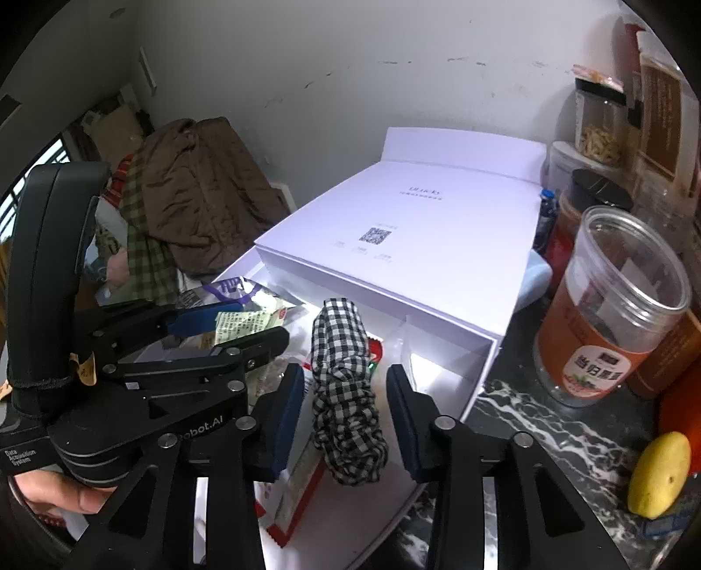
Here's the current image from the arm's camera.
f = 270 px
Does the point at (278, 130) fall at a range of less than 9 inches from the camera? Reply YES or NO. NO
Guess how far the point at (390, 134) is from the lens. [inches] 12.9 inches
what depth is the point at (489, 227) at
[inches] 7.1 inches
